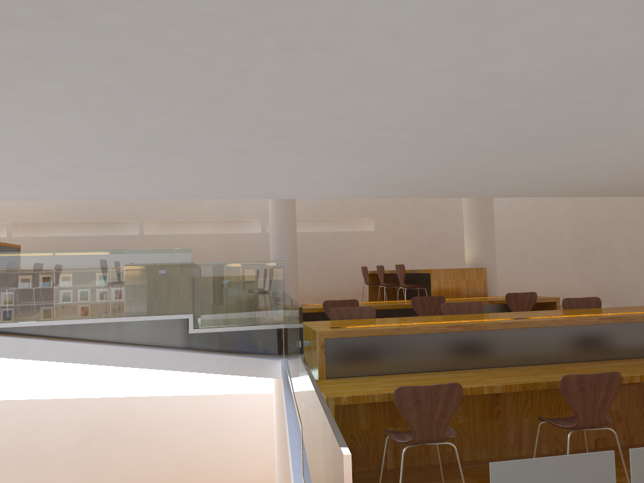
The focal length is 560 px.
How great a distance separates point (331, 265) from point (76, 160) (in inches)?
378

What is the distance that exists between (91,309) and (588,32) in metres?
6.41

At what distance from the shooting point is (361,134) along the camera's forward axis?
98 centimetres

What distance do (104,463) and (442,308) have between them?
7.67 m

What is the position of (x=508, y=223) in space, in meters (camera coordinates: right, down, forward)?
(3.41, -0.33, 10.21)

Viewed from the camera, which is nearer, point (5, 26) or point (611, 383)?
point (5, 26)

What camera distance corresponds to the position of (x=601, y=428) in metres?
3.21

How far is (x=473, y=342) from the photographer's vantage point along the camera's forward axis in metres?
3.88

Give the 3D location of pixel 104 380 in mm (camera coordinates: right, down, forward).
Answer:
(-3878, 2468, 9925)

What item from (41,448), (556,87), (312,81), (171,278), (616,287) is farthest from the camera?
(41,448)

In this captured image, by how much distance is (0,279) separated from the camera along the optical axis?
6015mm

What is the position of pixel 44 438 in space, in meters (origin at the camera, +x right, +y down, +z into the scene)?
(-4.76, 3.39, 9.59)

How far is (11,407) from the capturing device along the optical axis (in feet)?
31.2

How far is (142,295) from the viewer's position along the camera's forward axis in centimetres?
638

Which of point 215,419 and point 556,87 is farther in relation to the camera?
point 215,419

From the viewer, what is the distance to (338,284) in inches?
420

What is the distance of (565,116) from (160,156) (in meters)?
0.75

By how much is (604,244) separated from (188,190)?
24.4 feet

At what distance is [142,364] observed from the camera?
20.7 feet

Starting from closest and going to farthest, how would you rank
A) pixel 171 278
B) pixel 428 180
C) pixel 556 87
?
1. pixel 556 87
2. pixel 428 180
3. pixel 171 278

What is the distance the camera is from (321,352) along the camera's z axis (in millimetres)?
3672

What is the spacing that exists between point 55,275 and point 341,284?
5.63 m

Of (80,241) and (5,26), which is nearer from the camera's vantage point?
(5,26)
